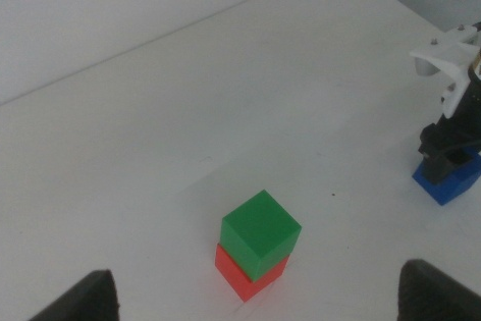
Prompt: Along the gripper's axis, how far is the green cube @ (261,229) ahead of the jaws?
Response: Roughly 9.9 in.

